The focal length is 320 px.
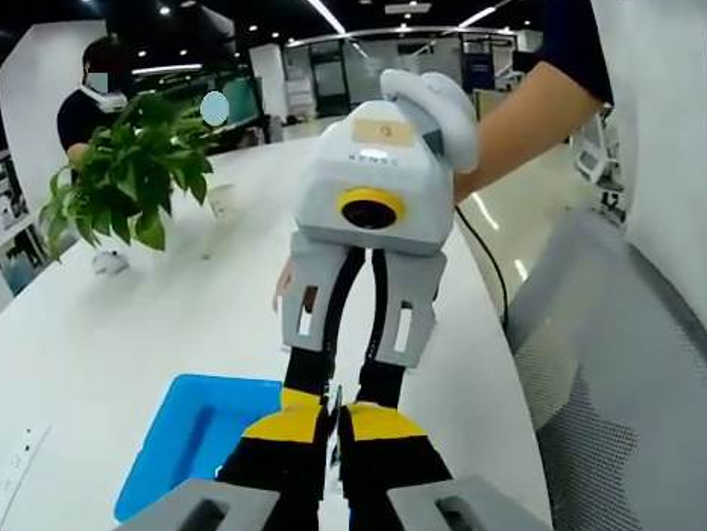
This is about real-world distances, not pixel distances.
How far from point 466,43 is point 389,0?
173.9cm

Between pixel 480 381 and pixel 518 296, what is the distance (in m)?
0.122

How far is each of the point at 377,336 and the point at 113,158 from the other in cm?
53.7

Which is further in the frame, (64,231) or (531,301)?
(64,231)

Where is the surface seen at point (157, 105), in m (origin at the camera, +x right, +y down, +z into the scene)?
(-0.360, -0.299, 0.458)

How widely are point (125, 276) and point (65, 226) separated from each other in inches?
7.79

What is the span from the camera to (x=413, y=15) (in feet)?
15.239

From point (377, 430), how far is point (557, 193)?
10.520ft

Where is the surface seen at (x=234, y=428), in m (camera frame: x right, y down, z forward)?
(-0.115, 0.163, 0.272)

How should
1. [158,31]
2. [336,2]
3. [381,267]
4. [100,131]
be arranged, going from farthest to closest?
[336,2]
[158,31]
[100,131]
[381,267]

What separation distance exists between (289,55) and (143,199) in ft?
21.284

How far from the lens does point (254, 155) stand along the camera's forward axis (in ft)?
4.627

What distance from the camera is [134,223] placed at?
468 millimetres

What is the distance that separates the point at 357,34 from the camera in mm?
5119

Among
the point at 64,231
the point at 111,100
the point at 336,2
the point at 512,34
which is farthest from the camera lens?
the point at 512,34

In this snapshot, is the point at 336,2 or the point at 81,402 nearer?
the point at 81,402

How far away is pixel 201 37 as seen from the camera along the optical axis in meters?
1.268

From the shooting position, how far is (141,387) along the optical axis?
318 mm

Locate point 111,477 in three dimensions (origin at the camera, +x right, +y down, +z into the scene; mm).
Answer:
(-247, 226, 206)

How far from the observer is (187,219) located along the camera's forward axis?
2.607 ft

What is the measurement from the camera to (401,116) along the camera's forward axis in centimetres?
12.4

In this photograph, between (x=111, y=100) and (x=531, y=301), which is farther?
(x=111, y=100)

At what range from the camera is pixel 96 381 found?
0.320 m
